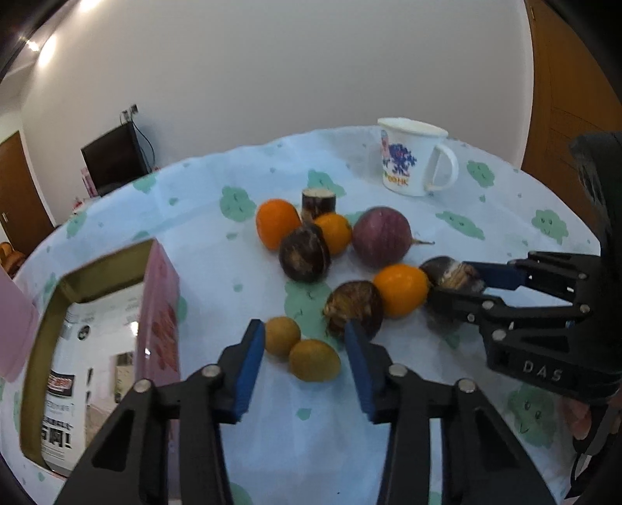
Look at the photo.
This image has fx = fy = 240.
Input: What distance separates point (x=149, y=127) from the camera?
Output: Maybe 1.160 meters.
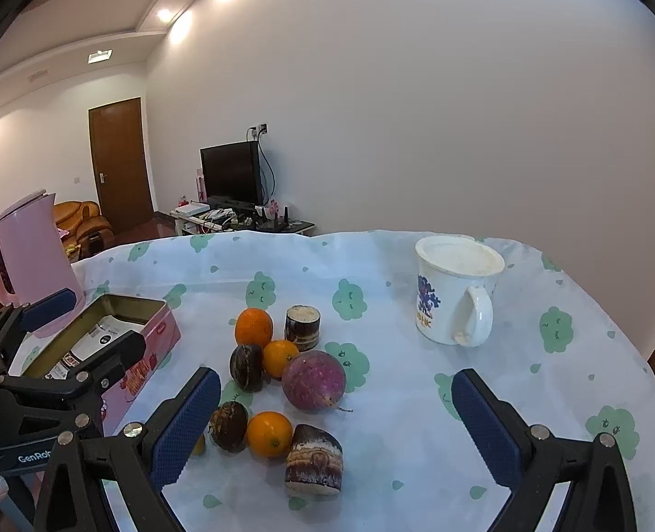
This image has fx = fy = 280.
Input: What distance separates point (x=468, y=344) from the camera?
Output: Maybe 0.244 meters.
